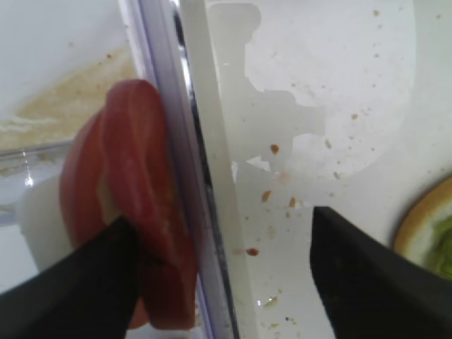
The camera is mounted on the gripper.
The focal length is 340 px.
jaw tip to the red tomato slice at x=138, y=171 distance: 4 cm
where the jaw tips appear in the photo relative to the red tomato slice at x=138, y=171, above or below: below
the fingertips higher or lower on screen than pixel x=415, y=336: higher
